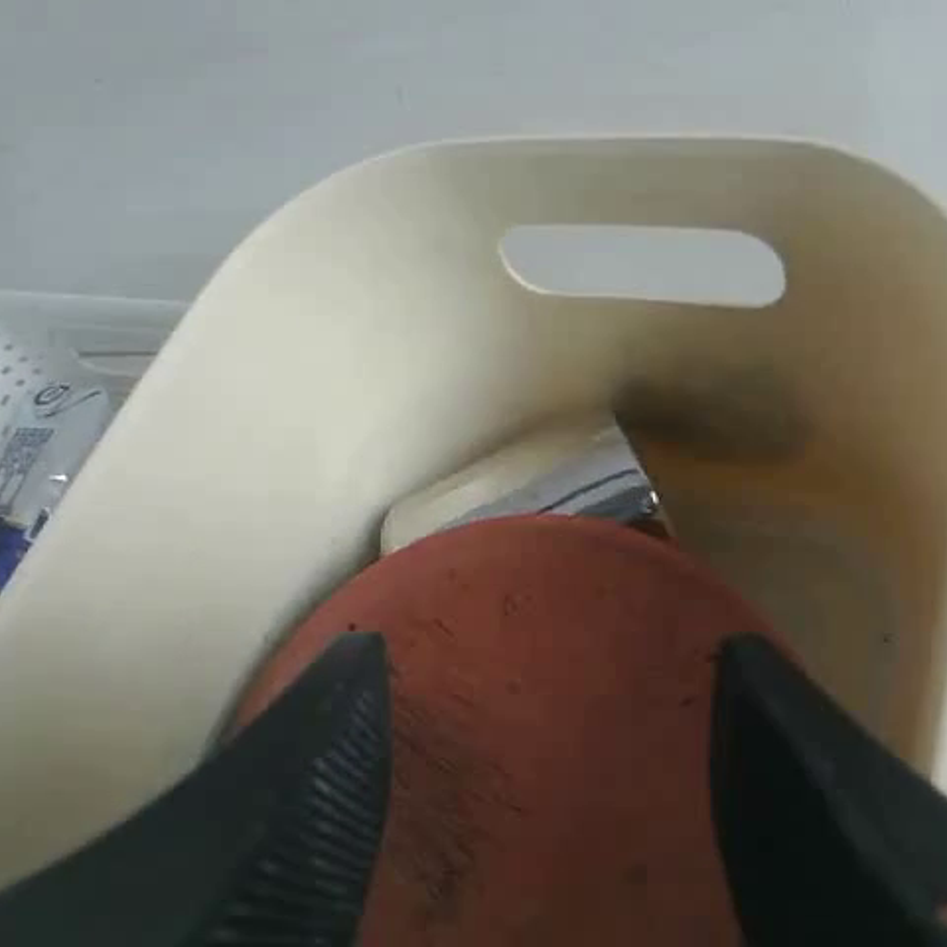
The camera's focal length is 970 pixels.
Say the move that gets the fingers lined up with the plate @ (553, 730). right 0.2 centimetres and down 6.2 centimetres
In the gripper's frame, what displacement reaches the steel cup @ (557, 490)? right 0.4 centimetres, down 3.1 centimetres and forward 13.3 centimetres
